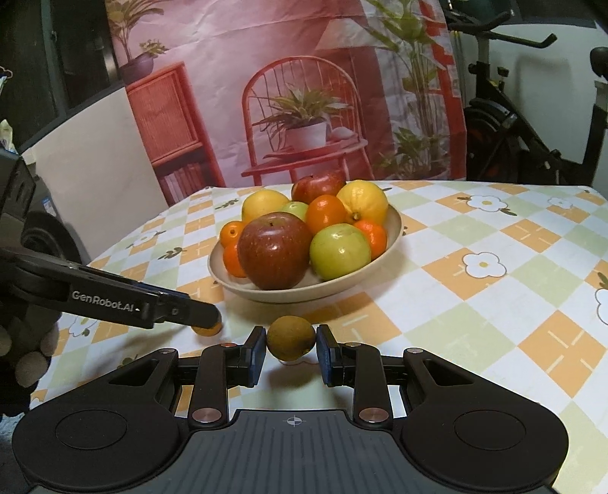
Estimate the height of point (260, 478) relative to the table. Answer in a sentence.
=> Its height is 0.095 m.
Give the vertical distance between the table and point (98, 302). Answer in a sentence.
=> Its height is 0.091 m.
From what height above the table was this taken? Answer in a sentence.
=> The camera is at 0.143 m.
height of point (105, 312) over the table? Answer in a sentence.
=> It's 0.085 m up.
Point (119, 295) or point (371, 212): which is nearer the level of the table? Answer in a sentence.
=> Point (371, 212) is lower.
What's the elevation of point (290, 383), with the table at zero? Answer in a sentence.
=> It's 0.000 m up.
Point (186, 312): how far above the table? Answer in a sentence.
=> Its height is 0.042 m.
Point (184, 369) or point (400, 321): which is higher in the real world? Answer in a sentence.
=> Point (184, 369) is higher.
